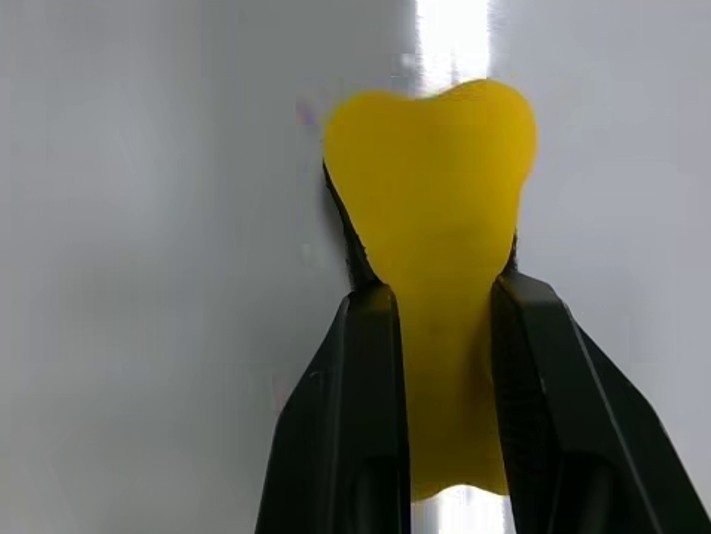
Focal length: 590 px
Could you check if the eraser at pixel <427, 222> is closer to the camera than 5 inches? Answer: Yep
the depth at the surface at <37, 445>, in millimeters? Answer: About 119 millimeters.
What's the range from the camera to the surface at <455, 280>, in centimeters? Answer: Close to 9.1 centimeters.
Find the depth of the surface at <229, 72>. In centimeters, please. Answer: 10.9 centimeters from the camera.
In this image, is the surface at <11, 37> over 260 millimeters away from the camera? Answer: Nope
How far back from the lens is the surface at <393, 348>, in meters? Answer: Close to 0.075 meters.
